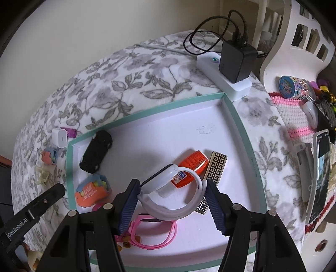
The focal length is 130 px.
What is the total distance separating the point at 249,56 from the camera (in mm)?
116

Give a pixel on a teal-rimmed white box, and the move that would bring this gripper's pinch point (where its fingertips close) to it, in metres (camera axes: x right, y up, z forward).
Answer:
[241,126], offset (0.094, 0.065, 0.023)

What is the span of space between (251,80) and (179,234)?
30.8 cm

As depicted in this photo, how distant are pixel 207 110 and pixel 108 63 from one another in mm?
326

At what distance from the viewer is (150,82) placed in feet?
0.765

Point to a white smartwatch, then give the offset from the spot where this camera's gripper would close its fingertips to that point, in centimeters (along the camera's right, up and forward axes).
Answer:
[168,194], offset (-0.4, -2.7, 3.6)

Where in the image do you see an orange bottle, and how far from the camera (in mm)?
(193, 165), 153 mm

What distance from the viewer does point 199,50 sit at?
251 mm

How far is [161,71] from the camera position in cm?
23.5

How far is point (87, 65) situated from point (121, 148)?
383 mm

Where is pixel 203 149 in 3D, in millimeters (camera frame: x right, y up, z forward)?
(46, -4, 178)

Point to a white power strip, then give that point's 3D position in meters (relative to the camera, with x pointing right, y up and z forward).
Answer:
(222, 77), at (0.088, 0.117, 0.181)

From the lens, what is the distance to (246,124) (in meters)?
0.180

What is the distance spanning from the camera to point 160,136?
0.635 feet

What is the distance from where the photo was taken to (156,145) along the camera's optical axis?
0.190 m

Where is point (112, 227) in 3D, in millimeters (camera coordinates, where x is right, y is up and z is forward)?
(-33, -46, 59)

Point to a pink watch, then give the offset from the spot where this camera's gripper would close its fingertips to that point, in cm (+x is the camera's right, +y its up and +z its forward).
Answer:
(155, 230), offset (-2.2, -8.1, 2.5)

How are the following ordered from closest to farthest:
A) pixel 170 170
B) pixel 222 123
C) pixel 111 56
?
pixel 170 170
pixel 222 123
pixel 111 56

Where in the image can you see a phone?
[319, 175]

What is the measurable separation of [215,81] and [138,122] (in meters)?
0.158

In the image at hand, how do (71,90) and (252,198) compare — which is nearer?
(252,198)

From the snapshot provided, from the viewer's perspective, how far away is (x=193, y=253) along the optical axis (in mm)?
135

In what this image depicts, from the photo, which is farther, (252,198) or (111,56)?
(111,56)
